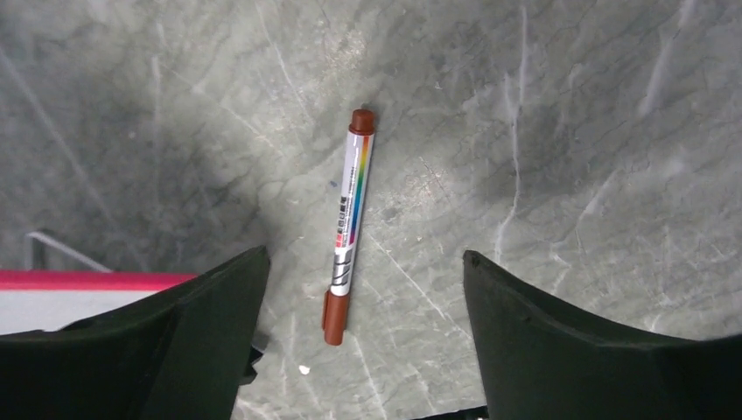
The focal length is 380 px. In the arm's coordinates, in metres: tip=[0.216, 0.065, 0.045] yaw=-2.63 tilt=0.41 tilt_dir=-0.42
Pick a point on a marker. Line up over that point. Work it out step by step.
Marker: pixel (359, 143)
Where the gripper would land: (385, 208)
Gap right in the picture ≈ -0.010 m
Gap up in the picture ≈ 0.034 m
Picture right, in the arm's axes = (cos(yaw), sin(yaw)) = (cos(-2.63), sin(-2.63)) = (-0.872, -0.490)
Picture up, in the arm's axes = (-sin(yaw), cos(yaw)) = (0.490, -0.872)
Move = gap right × picture right + gap up × picture up = -0.010 × (-0.872, -0.490) + 0.034 × (0.490, -0.872) = (0.025, -0.025) m
Target = tip + move = (0.216, 0.065) + (0.025, -0.025) = (0.241, 0.040) m
Distance to move = √(0.025² + (-0.025)²) = 0.035 m
Lined up already (within 0.02 m)? 0.035 ≥ 0.02, so no
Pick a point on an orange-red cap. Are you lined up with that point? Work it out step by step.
Orange-red cap: pixel (336, 302)
Where the gripper would land: (385, 208)
Gap right in the picture ≈ -0.024 m
Gap up in the picture ≈ -0.057 m
Picture right, in the arm's axes = (cos(yaw), sin(yaw)) = (cos(-2.63), sin(-2.63)) = (-0.872, -0.490)
Picture up, in the arm's axes = (-sin(yaw), cos(yaw)) = (0.490, -0.872)
Move = gap right × picture right + gap up × picture up = -0.024 × (-0.872, -0.490) + (-0.057) × (0.490, -0.872) = (-0.007, 0.061) m
Target = tip + move = (0.216, 0.065) + (-0.007, 0.061) = (0.209, 0.126) m
Distance to move = √((-0.007)² + 0.061²) = 0.061 m
Lined up (within 0.02 m)? 0.061 ≥ 0.02, so no
